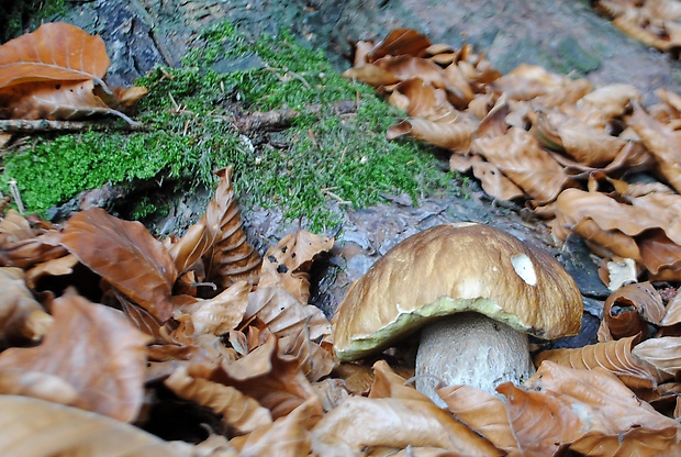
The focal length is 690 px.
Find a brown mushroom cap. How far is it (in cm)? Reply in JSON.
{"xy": [457, 289], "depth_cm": 32.2}
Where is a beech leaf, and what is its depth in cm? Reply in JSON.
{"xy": [606, 361], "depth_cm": 37.3}
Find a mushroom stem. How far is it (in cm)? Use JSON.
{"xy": [470, 354], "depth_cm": 36.0}
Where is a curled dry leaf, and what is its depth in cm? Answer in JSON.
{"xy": [599, 400], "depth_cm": 32.6}
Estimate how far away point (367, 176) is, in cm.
49.4
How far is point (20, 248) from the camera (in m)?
0.327
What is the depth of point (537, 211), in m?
0.505
